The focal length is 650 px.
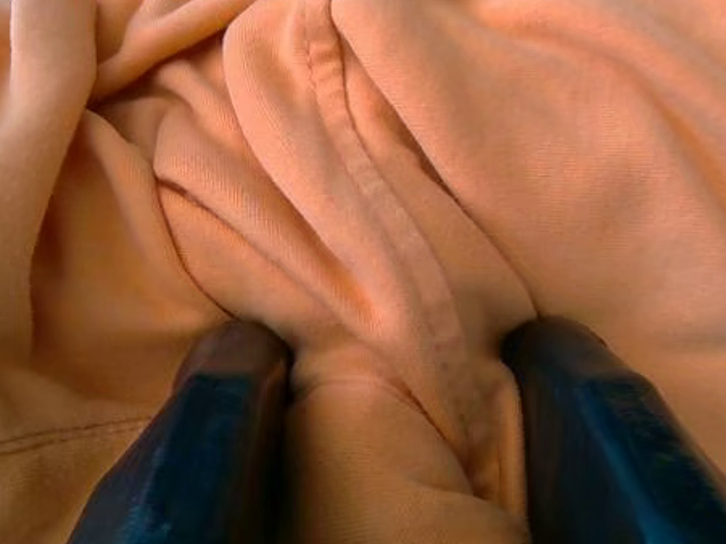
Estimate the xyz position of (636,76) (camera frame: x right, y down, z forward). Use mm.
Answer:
(39, -28, 96)

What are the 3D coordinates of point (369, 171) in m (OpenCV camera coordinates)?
(0.001, -0.013, 0.088)

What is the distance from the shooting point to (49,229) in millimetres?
90

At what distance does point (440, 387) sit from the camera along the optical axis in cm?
8.3

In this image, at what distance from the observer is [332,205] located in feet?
0.281

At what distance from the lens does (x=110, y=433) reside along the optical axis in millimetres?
81

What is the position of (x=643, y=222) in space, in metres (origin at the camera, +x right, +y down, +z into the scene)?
(0.038, -0.007, 0.091)

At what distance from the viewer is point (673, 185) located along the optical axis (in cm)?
9.0

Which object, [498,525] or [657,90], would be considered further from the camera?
[657,90]

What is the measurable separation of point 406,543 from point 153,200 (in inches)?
2.35

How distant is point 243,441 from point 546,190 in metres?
0.053

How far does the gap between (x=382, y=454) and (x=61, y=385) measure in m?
0.042

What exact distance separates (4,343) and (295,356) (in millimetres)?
36

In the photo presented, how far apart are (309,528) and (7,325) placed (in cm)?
4.4

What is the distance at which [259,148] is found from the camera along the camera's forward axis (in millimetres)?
90

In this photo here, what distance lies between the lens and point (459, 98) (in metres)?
0.092

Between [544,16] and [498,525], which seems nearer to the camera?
[498,525]

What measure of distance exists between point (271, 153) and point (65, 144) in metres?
0.032

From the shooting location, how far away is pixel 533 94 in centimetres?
9.4

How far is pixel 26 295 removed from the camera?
0.269 ft

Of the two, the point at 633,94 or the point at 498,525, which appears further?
the point at 633,94
